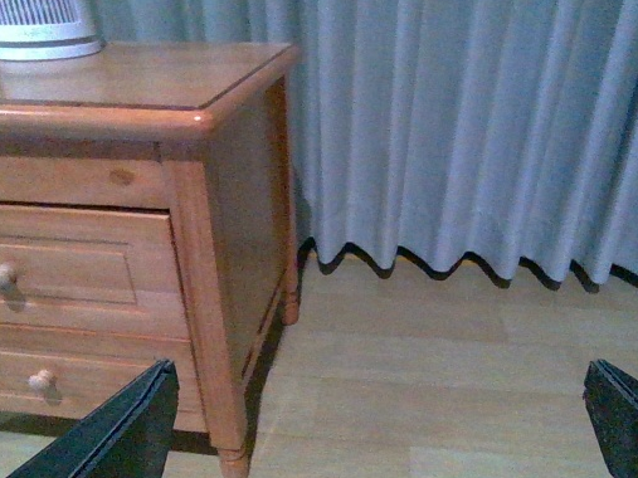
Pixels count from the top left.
Question: Tell me whether the jaws would still fall short of the nightstand at x=225, y=210 once pushed 220 mm along their axis. Write 1 for yes and 0 for no.
Answer: 1

Question: Is the nightstand at x=225, y=210 rightward of where the gripper currently is? Write 1 for yes and 0 for no.
Answer: 0

